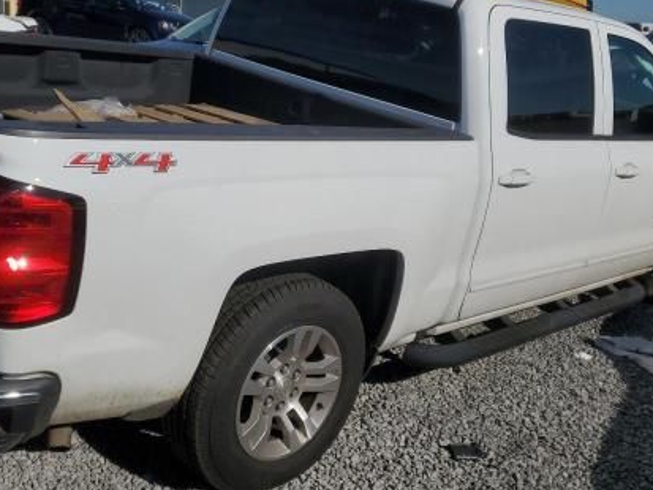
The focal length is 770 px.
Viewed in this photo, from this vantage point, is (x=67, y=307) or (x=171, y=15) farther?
(x=171, y=15)

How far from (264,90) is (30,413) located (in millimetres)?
2224

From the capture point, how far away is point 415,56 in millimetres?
3389

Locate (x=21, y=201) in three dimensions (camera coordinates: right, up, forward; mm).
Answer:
(-770, 110, 1893)

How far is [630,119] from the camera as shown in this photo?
4229mm

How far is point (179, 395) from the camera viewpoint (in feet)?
8.13

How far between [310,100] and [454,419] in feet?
5.38

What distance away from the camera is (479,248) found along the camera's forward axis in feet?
10.9

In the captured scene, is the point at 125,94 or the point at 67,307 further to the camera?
the point at 125,94

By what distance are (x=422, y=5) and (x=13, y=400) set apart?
93.3 inches

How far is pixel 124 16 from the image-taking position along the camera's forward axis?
1773cm

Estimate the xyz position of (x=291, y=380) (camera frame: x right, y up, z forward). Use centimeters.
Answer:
(-13, -50, 285)

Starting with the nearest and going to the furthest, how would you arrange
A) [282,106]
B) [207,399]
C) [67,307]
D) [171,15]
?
[67,307], [207,399], [282,106], [171,15]

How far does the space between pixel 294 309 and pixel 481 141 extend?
3.50 ft

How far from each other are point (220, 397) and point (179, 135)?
0.91m

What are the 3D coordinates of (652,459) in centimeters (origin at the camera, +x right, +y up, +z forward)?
(145, -96, 361)

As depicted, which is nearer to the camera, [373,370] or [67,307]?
[67,307]

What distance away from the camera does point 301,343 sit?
9.22 feet

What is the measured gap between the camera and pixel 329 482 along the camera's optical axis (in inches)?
122

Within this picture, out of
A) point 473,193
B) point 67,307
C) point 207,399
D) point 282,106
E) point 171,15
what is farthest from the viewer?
point 171,15

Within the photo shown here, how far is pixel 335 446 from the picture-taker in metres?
3.34

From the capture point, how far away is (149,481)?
9.61ft

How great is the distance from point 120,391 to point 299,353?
754 mm
